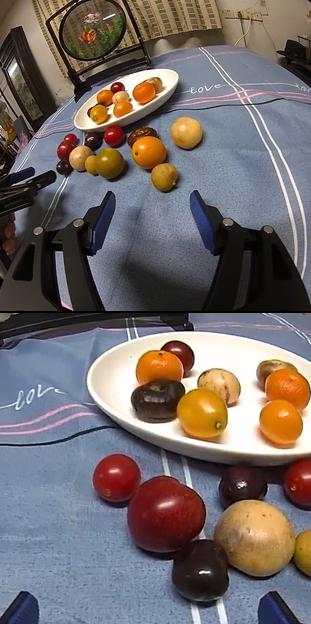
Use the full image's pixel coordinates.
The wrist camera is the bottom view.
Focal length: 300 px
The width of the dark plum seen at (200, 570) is 3 cm.
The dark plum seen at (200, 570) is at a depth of 14 cm.
